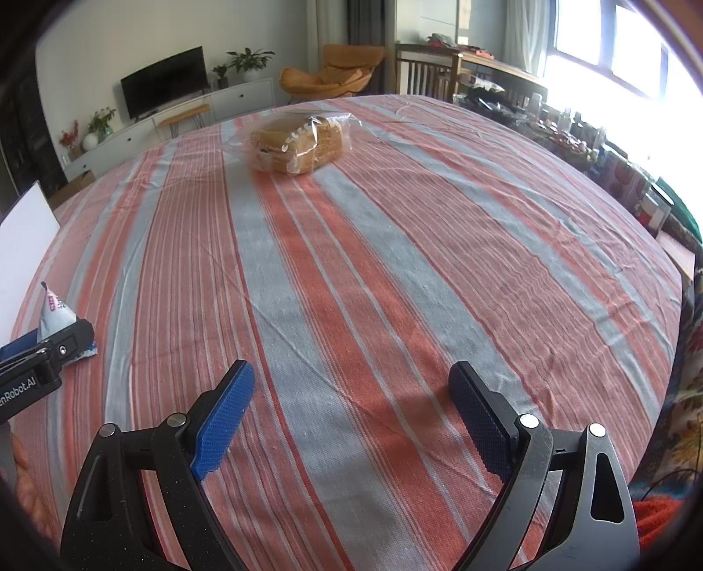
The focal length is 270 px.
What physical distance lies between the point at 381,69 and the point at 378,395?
8.694 ft

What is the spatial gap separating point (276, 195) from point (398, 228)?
109 millimetres

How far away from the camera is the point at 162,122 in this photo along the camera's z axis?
5.490ft

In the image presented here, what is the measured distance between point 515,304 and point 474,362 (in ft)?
0.167

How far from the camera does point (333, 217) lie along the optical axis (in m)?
0.192

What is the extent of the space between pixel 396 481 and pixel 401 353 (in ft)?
0.194

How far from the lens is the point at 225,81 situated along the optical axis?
1824 millimetres

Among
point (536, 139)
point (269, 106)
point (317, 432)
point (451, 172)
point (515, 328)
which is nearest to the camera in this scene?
point (317, 432)

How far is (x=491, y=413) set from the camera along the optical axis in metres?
0.072

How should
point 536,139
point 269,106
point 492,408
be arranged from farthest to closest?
1. point 269,106
2. point 536,139
3. point 492,408

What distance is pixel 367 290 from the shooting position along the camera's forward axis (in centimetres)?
14.9

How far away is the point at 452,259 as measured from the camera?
0.164m

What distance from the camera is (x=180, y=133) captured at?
188.1 cm

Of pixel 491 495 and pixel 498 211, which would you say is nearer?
pixel 491 495

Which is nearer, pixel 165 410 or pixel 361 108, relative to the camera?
pixel 165 410

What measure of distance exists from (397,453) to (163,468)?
0.281 ft

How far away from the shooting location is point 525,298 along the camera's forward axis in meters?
0.142

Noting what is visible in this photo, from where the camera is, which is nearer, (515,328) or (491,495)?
(491,495)

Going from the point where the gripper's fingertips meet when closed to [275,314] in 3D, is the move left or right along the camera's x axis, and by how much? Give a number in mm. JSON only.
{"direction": "left", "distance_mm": 39}

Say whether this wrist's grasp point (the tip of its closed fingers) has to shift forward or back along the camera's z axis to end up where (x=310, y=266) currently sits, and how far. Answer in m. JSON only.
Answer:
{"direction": "forward", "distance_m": 0.032}

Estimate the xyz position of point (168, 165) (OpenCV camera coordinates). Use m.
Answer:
(-0.262, -0.183, 0.302)

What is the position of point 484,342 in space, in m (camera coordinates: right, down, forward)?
(0.070, 0.027, 0.126)

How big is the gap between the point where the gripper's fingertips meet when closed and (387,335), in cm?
2.3

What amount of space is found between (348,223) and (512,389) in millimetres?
147

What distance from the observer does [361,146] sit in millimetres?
286

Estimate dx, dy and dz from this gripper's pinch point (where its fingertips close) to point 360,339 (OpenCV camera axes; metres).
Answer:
(0.005, -0.013, 0.001)

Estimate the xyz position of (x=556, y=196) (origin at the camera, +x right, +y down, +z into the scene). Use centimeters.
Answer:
(24.3, -11.0, 23.2)
